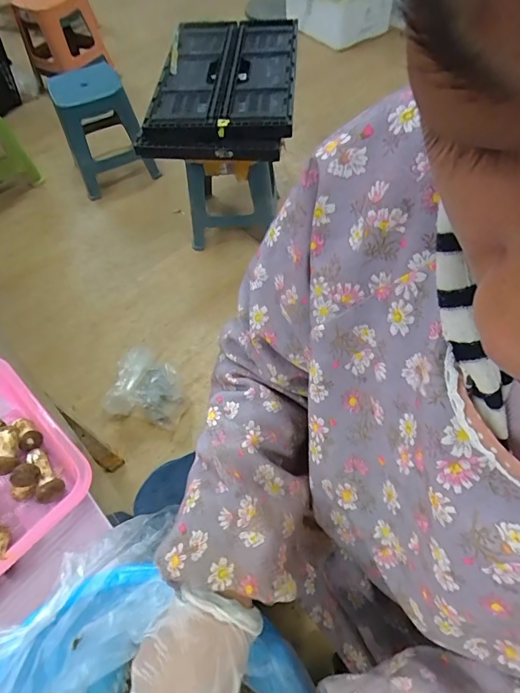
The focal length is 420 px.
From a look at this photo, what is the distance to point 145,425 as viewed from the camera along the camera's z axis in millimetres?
1236

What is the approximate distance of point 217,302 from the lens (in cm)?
155.2

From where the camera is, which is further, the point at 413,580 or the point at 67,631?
the point at 67,631

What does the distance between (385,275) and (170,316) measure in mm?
1301

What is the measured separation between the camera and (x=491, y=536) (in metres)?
0.20

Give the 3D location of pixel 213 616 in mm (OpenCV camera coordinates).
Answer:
(-31, 183, 282)

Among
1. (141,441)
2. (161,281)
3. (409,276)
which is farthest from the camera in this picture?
(161,281)

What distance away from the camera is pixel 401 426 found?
0.854 feet

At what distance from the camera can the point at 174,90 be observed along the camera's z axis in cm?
126.7

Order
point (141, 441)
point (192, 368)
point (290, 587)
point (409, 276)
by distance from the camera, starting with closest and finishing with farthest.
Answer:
point (409, 276) → point (290, 587) → point (141, 441) → point (192, 368)

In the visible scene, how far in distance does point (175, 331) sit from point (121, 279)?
320 millimetres

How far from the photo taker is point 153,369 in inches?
48.14

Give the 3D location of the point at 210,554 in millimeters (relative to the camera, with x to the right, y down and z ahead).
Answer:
(-36, 150, 301)

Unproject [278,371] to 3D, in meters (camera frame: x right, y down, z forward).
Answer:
(0.016, 0.022, 0.359)

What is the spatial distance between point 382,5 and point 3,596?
2.93 m

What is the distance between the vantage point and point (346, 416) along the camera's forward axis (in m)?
0.30

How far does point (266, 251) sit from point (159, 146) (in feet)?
3.47

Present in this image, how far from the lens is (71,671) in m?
0.35

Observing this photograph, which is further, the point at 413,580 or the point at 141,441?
the point at 141,441

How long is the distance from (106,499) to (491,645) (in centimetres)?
111.9

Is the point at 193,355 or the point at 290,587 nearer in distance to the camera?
the point at 290,587

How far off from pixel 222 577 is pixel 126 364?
96.7cm

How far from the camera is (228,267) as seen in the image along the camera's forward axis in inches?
64.25
